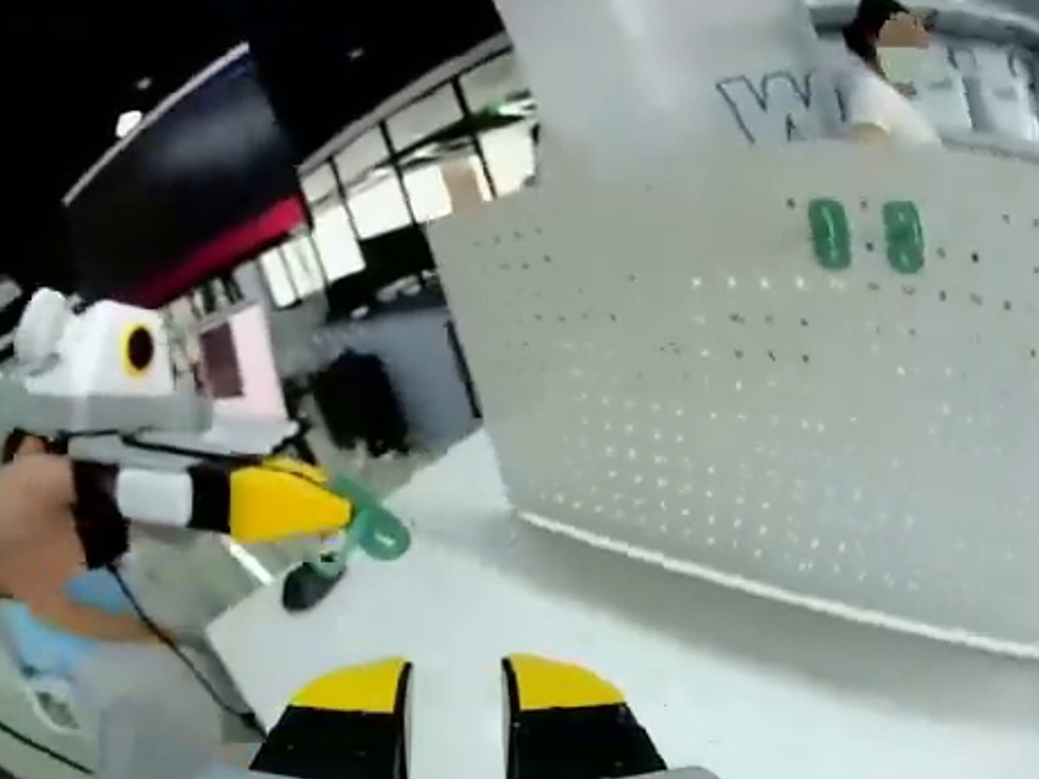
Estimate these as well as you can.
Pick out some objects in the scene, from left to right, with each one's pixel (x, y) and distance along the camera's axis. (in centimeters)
- large black screen: [208, 181], 60.0 cm
- black computer mouse: [306, 585], 55.5 cm

